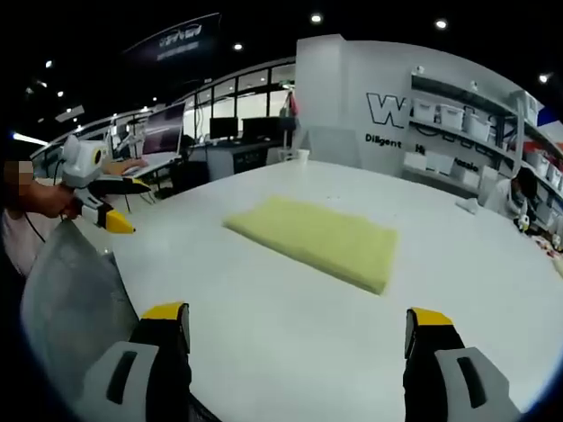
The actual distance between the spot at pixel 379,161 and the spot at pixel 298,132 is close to 1.28 m.
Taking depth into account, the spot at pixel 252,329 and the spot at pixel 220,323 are 0.04 m apart.
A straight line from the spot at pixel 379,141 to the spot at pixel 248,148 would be 1.80 m long.
